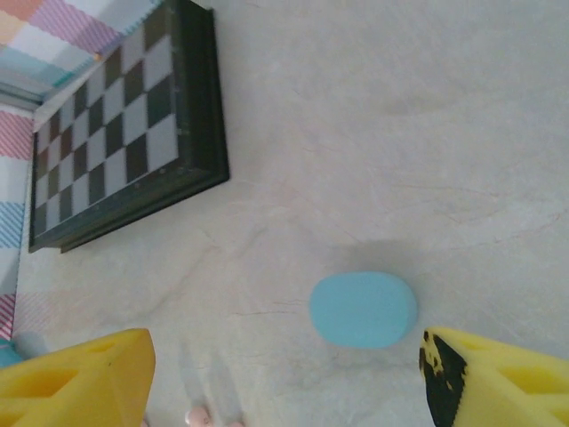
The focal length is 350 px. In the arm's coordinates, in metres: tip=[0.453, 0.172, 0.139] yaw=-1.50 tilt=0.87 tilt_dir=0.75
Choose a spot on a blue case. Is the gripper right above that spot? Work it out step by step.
Blue case: pixel (363, 309)
Where the gripper would land: (410, 313)
Error right in the image ≈ -0.025 m
Error up in the image ≈ 0.001 m
Image right, in the arm's axes = (cos(yaw), sin(yaw)) = (cos(-1.50), sin(-1.50)) = (0.071, -0.997)
Image up, in the arm's axes = (-sin(yaw), cos(yaw)) = (0.997, 0.071)
Move = error right × image right + error up × image up = -0.025 × (0.071, -0.997) + 0.001 × (0.997, 0.071) = (-0.001, 0.025) m
Goal = tip + move = (0.453, 0.172) + (-0.001, 0.025) = (0.452, 0.197) m
Distance to move = √((-0.001)² + 0.025²) = 0.025 m
Lined up (within 0.02 m)? 0.025 ≥ 0.02, so no
